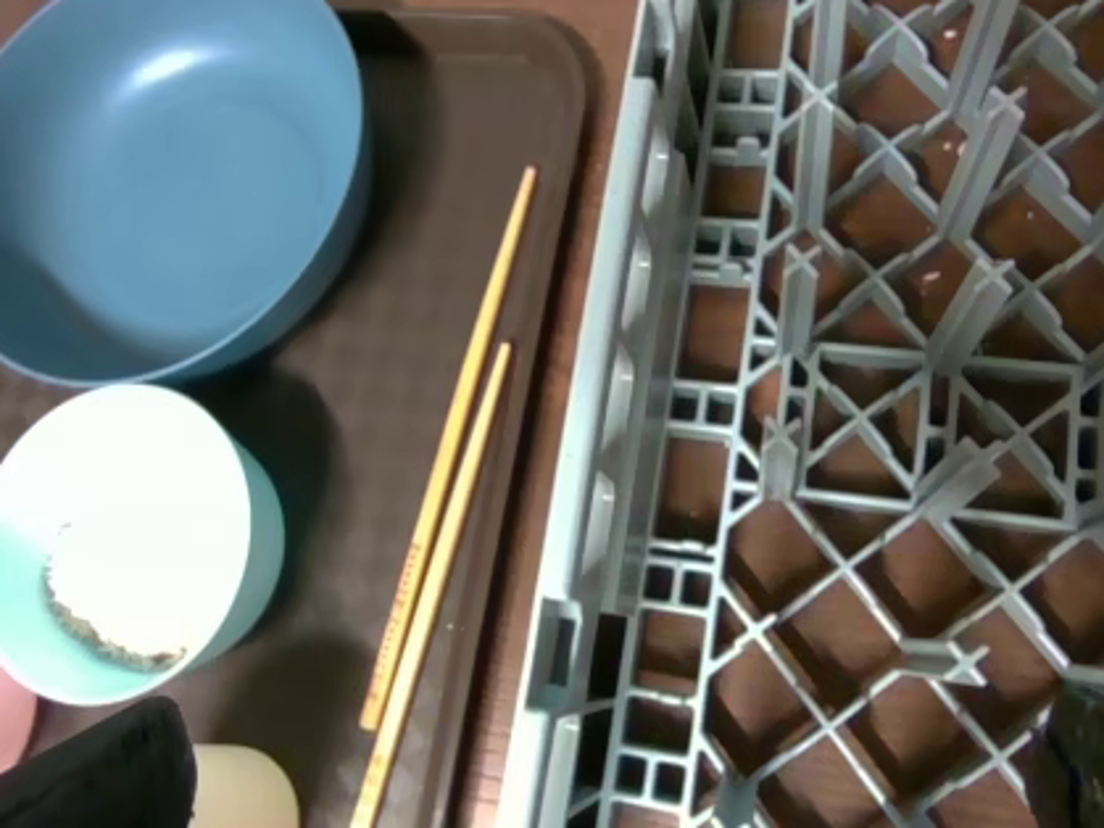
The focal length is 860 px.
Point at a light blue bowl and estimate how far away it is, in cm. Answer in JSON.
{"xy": [127, 457], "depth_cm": 35.8}
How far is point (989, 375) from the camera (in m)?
0.307
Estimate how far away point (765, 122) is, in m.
0.345
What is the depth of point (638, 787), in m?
0.297
